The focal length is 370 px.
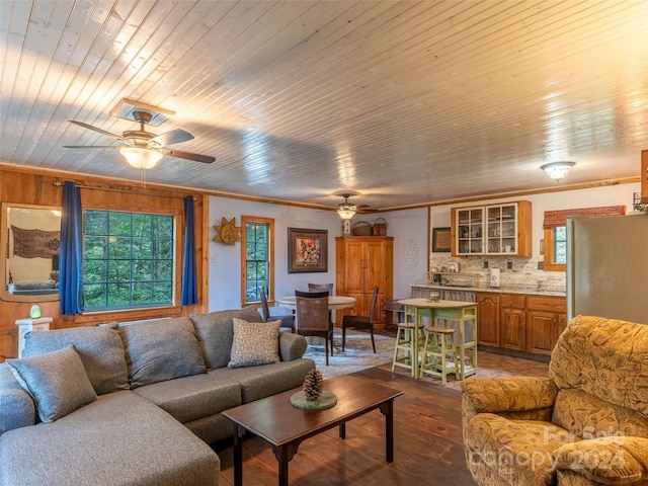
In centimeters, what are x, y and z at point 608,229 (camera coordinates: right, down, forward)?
(186, -9, 242)

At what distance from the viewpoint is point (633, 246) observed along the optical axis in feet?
7.57

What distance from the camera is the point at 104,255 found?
510 cm

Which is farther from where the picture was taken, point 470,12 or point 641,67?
point 641,67

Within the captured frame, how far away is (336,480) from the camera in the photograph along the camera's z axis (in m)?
2.35

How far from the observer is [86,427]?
206 centimetres

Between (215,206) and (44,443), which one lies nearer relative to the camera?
(44,443)

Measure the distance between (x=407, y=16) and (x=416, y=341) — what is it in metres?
3.61

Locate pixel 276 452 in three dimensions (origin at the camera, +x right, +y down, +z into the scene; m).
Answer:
(-0.24, 1.09, 1.92)

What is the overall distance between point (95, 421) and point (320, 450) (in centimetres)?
151

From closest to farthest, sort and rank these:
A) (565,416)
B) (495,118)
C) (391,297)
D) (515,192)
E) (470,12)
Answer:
(470,12), (565,416), (495,118), (515,192), (391,297)

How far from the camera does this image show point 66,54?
2.00 meters

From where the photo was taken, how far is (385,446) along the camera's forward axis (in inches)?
109

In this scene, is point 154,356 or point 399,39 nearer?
point 399,39

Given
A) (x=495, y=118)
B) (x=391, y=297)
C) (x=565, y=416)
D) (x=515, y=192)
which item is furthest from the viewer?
(x=391, y=297)

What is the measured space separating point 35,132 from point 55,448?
8.79 feet

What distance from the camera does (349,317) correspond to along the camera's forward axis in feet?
19.0

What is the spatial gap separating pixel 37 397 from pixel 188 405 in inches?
34.6

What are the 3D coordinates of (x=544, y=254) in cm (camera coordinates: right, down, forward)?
(337, 18, 564)

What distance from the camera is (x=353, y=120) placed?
2.94 meters

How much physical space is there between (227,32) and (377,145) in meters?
2.01

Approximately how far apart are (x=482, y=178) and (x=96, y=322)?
18.0 ft

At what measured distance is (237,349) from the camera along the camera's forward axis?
3348 mm
